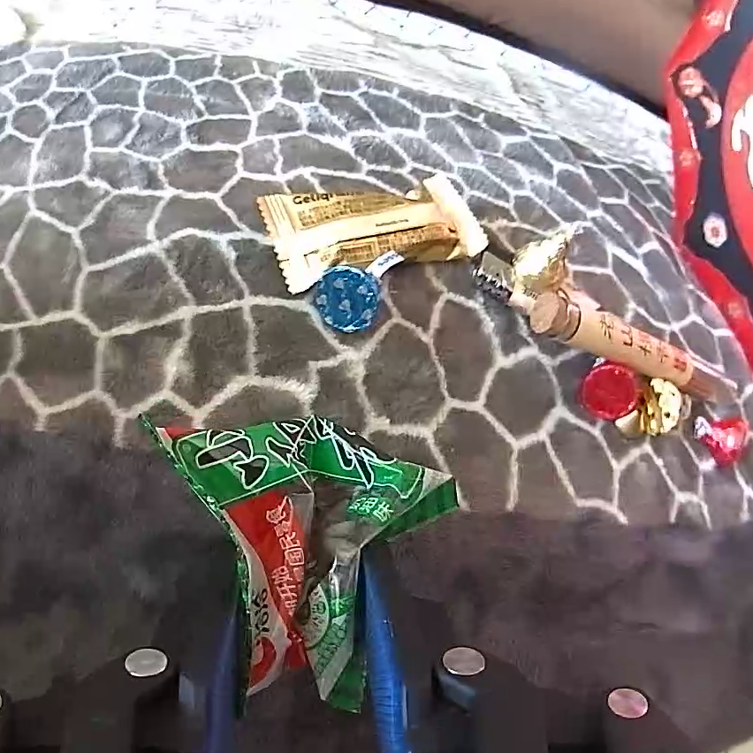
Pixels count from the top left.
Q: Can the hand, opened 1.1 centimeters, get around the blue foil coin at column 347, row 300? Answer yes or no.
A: no
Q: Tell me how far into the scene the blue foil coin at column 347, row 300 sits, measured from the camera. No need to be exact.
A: about 18 centimeters
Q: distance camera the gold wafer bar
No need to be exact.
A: about 19 centimeters
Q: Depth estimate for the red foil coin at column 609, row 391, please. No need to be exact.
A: about 18 centimeters
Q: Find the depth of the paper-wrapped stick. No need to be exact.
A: about 17 centimeters
